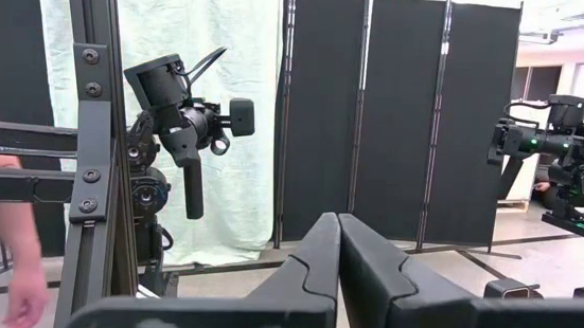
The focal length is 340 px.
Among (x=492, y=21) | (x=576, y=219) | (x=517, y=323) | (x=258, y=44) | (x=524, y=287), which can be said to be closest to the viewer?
(x=517, y=323)

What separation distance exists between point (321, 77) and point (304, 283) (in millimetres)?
2444

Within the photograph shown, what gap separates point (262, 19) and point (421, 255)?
195.8 centimetres

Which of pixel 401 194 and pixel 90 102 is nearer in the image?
pixel 90 102

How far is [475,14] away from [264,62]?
1.633 metres

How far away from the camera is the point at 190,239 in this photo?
241.4 centimetres

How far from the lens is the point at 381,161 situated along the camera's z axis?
8.632 feet

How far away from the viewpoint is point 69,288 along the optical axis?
0.193 metres

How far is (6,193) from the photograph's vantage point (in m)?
0.450

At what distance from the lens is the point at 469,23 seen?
250.9 cm

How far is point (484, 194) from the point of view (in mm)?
2700

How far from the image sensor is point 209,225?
2415 mm

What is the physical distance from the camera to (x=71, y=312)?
190 mm

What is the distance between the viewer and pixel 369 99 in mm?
2540

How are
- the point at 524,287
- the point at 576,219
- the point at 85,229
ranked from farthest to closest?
the point at 576,219
the point at 524,287
the point at 85,229

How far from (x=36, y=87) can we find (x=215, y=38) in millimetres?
1115

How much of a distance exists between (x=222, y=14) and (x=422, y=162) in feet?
5.901

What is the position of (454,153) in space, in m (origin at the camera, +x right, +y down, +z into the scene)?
(1.283, -0.079, 2.656)

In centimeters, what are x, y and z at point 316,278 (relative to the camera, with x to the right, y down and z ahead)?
(0.5, 2.1, 6.3)

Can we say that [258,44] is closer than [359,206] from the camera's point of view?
Yes

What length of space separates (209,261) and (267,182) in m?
0.712

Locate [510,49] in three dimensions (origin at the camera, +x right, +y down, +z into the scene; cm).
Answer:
(167.3, -88.0, 255.8)

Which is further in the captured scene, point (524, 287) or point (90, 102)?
point (524, 287)
